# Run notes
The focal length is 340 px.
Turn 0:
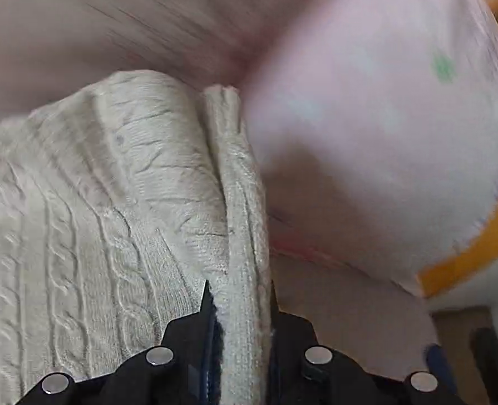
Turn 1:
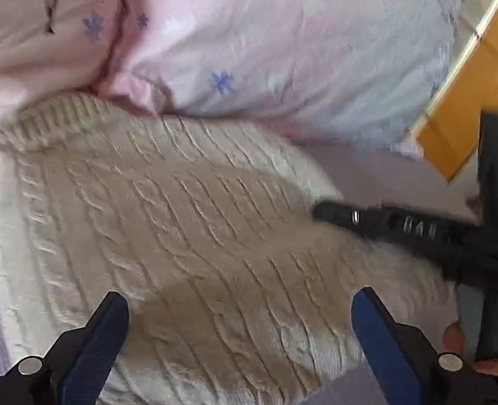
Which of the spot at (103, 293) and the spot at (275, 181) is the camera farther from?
Given the spot at (103, 293) and the spot at (275, 181), the farther one from the lens is the spot at (275, 181).
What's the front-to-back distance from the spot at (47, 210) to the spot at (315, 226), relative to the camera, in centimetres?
The spot at (315, 226) sits deeper in the scene than the spot at (47, 210), by 7.0cm.
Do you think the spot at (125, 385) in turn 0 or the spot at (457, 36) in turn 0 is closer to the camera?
Looking at the spot at (125, 385) in turn 0 and the spot at (457, 36) in turn 0, the camera sits closer to the spot at (125, 385) in turn 0.
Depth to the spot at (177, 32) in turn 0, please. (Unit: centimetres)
Looking through the camera, the spot at (177, 32) in turn 0 is about 18.0cm away.
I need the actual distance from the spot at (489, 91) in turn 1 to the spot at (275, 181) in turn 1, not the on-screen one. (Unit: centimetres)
Measured point to point, the spot at (489, 91) in turn 1 and the spot at (275, 181) in turn 1 are 150.0cm apart.
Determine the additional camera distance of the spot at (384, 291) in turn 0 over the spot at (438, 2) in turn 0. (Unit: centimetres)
The spot at (384, 291) in turn 0 is farther from the camera than the spot at (438, 2) in turn 0 by 28.4cm.
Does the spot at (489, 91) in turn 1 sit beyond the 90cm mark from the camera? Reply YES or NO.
YES
